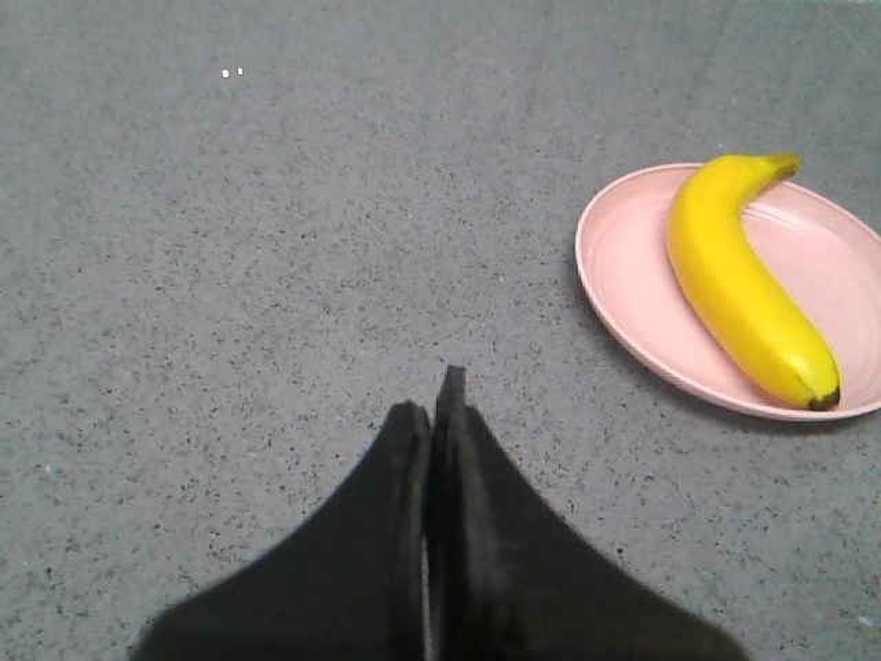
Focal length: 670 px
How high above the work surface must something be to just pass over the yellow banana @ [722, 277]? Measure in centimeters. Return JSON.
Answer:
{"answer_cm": 4.4}
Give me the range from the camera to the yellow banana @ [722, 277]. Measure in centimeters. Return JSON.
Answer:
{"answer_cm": 36.8}
